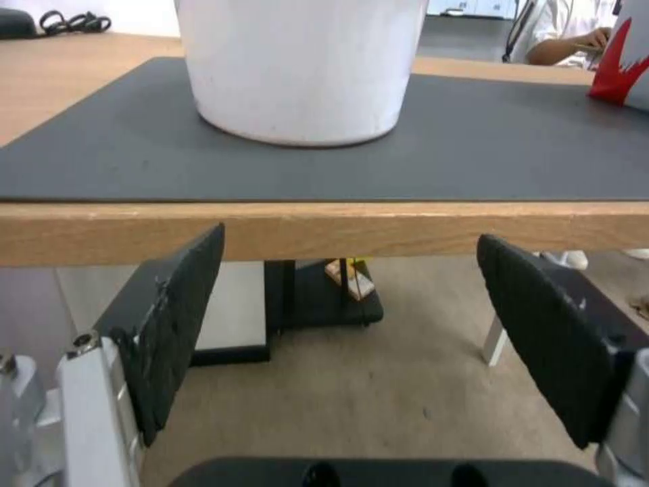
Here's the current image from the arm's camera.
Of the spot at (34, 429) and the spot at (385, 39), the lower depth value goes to the spot at (34, 429).
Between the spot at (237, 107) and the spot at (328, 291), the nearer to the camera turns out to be the spot at (237, 107).
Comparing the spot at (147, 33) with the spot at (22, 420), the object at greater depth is the spot at (147, 33).
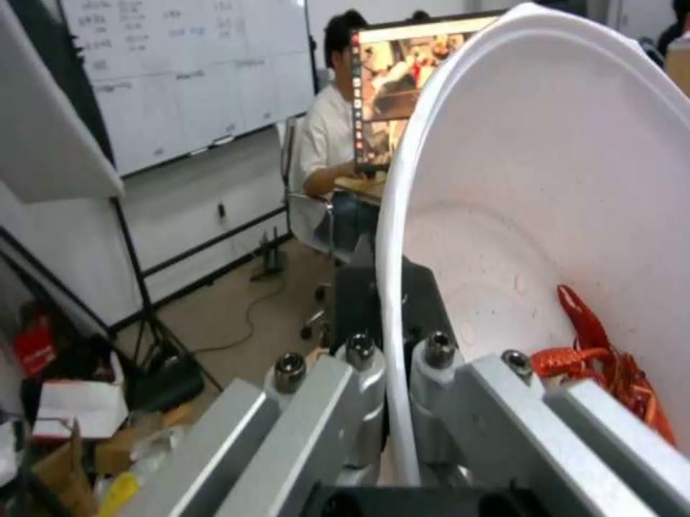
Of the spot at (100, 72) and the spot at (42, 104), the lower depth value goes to the spot at (42, 104).
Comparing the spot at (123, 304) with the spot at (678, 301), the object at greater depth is the spot at (123, 304).
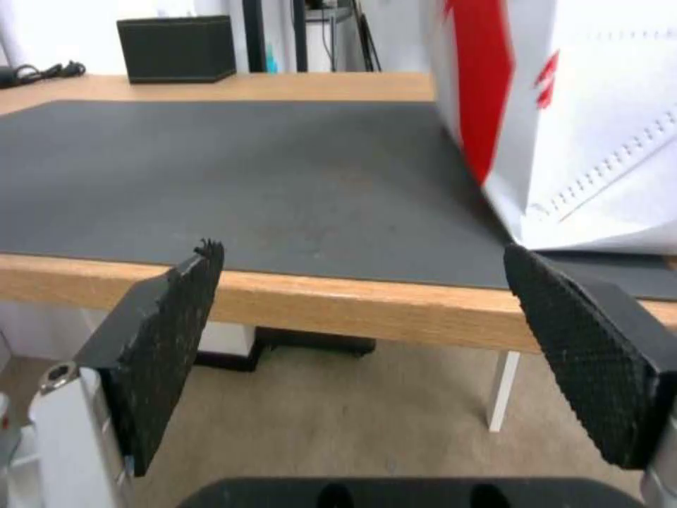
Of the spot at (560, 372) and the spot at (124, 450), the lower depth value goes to the spot at (124, 450).
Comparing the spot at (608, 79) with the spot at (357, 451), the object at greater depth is the spot at (357, 451).
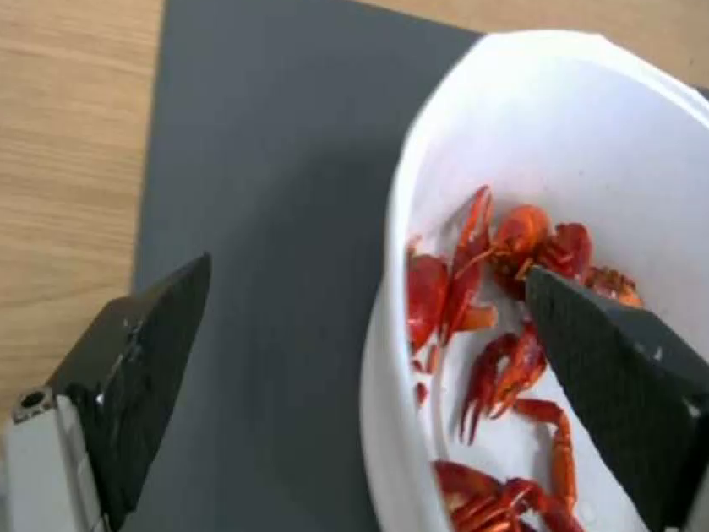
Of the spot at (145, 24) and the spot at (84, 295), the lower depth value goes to the spot at (84, 295).
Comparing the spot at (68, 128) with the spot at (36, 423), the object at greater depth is the spot at (68, 128).
